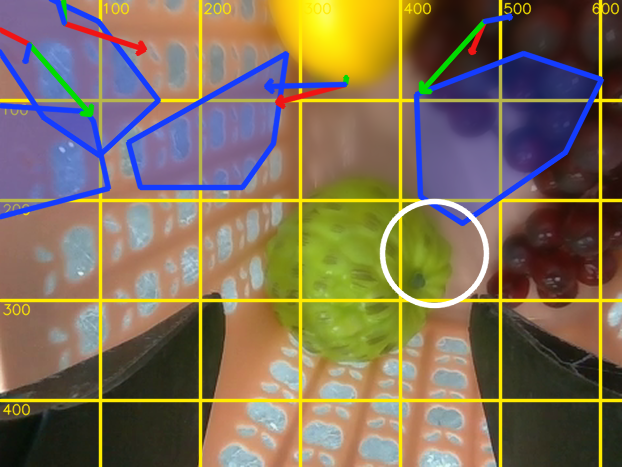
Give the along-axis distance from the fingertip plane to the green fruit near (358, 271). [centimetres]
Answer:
Approx. 2.9 cm
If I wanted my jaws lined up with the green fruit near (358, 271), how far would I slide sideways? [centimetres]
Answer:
Right by 0.5 cm
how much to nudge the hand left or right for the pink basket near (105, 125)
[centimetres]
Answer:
Left by 6.1 cm
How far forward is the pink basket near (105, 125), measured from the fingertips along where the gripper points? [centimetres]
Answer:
Approx. 2.5 cm
